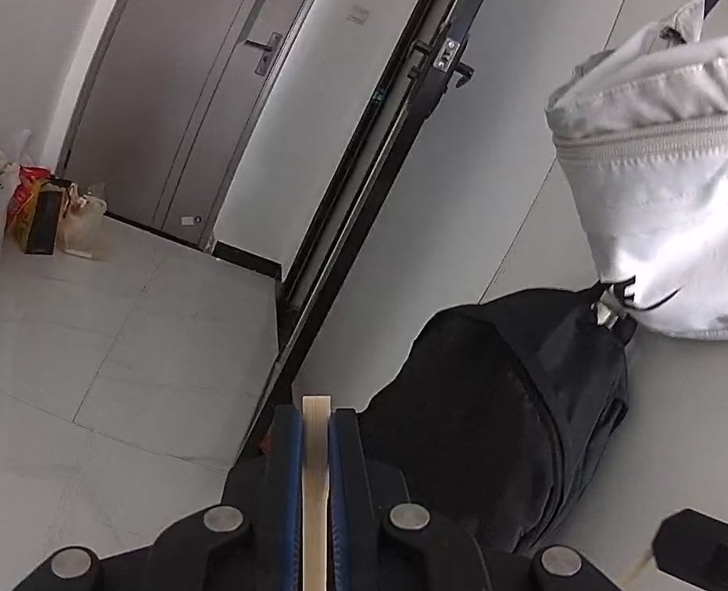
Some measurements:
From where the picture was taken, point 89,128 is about 1.935 meters away.
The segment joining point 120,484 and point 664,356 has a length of 0.943 meters.
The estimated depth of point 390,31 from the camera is 1.985 meters.
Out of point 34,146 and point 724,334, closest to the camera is point 724,334.
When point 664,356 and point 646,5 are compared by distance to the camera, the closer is point 664,356.
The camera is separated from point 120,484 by 0.841 meters.
